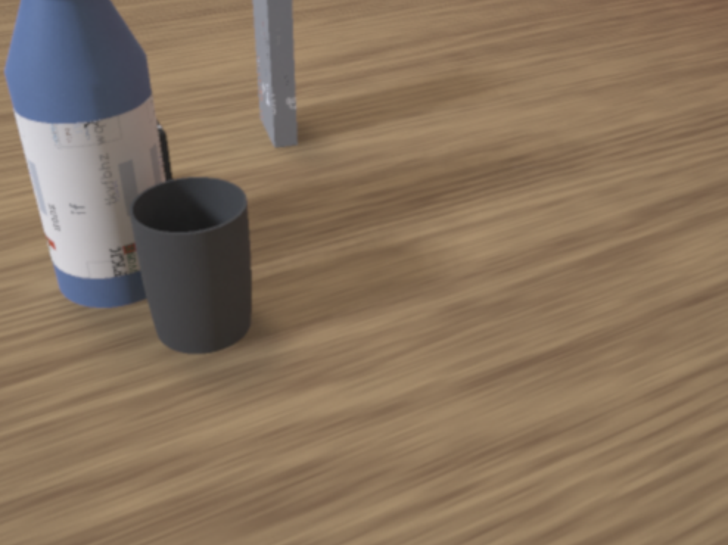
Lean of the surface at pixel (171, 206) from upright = 0 deg
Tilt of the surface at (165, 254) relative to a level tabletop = 90 deg
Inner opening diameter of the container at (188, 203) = 4.0 cm
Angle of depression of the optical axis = 35 deg
